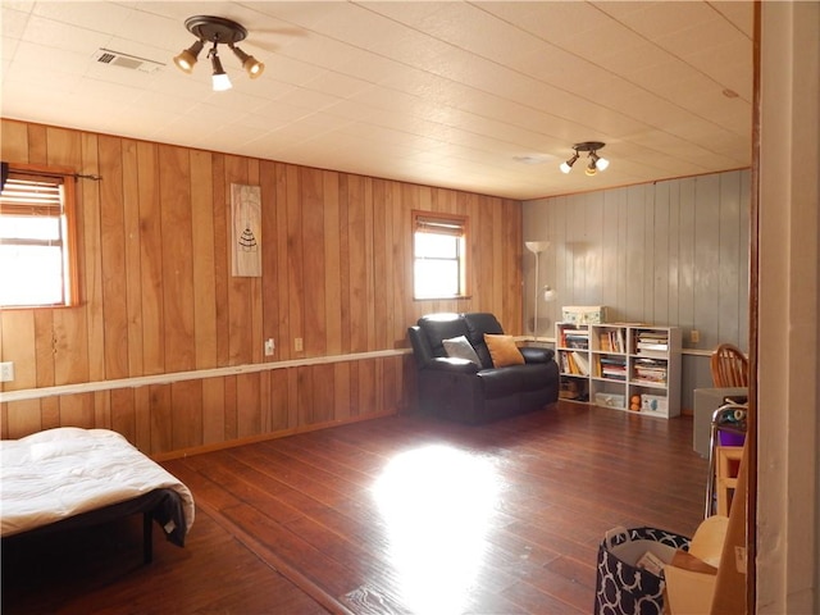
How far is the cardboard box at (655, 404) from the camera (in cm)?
539.5
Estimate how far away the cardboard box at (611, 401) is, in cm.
577.3
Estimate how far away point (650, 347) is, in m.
5.402
